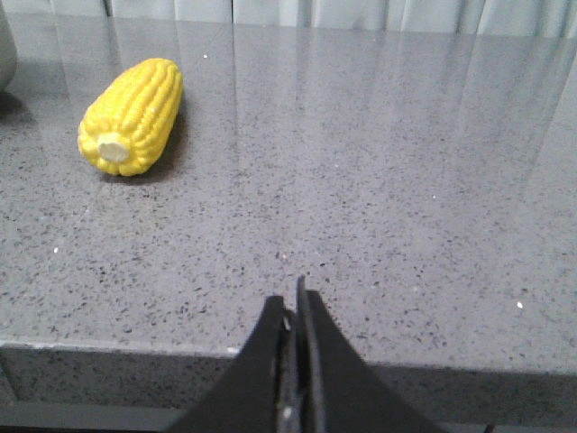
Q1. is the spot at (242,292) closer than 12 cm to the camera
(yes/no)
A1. no

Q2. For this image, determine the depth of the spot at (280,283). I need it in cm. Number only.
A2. 21.0

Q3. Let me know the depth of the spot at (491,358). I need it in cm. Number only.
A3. 18.0

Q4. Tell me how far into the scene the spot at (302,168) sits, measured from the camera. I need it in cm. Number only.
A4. 30.8

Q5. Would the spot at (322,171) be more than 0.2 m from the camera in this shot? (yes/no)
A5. yes

